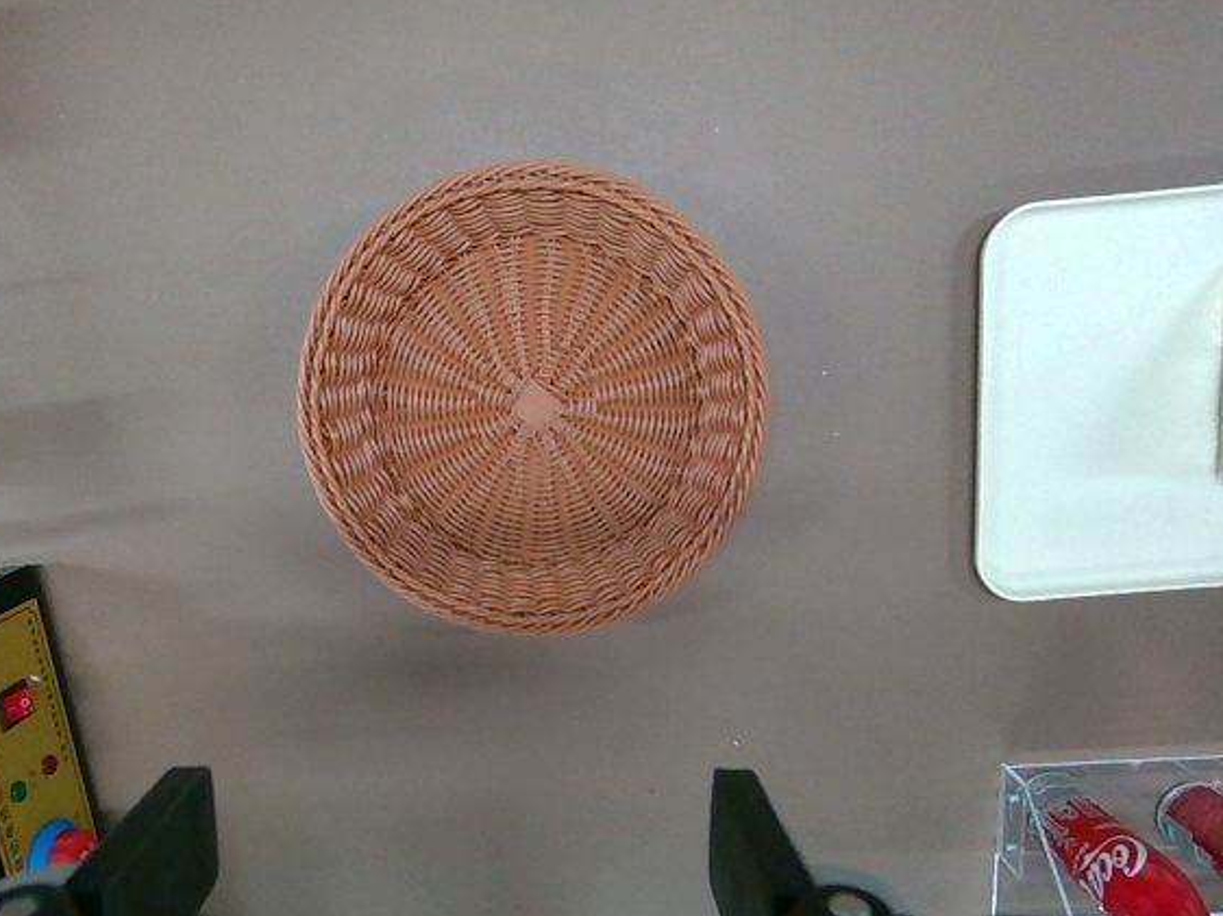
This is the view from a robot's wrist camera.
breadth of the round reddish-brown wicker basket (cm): 29.2
